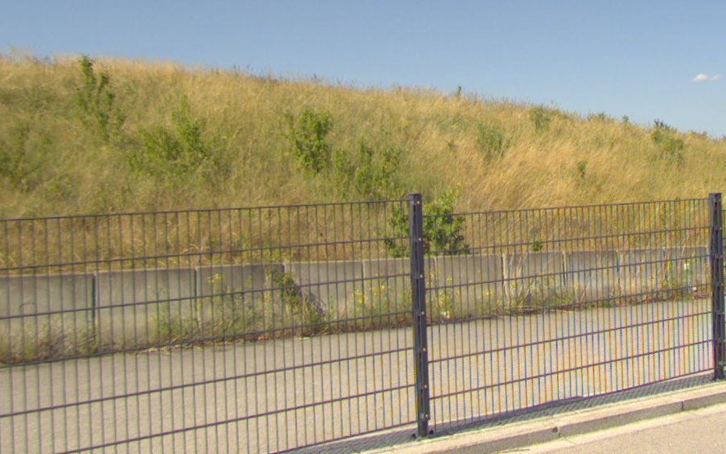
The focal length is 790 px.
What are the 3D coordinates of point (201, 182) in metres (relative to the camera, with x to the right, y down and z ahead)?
(-2.83, -0.78, 14.72)

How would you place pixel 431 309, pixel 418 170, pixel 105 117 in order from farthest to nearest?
1. pixel 418 170
2. pixel 105 117
3. pixel 431 309

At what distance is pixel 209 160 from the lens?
15.5 metres

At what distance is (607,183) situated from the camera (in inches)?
712

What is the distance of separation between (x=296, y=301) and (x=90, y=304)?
7.00ft

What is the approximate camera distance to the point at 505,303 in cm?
1023

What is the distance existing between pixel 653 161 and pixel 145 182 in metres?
15.8

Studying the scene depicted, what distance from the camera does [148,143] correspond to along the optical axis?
1565cm

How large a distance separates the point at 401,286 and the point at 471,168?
26.4ft

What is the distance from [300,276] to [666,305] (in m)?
5.06

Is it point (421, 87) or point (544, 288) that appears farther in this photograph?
point (421, 87)

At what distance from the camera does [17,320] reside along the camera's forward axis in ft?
26.6

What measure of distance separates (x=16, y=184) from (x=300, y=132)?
541 cm

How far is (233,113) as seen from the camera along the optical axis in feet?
60.5

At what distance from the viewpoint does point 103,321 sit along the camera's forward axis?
8.43 meters

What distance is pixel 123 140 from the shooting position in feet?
53.3

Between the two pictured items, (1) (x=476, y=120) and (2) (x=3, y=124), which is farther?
(1) (x=476, y=120)

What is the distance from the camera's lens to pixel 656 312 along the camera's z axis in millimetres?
9910

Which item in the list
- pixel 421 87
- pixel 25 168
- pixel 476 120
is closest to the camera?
pixel 25 168

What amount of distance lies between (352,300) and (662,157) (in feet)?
60.3

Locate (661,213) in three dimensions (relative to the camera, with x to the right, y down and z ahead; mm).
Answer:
(6847, -270, 17516)

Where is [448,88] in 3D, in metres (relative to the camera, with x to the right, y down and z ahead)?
(3.16, -4.91, 28.90)

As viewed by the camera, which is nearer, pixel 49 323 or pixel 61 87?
pixel 49 323
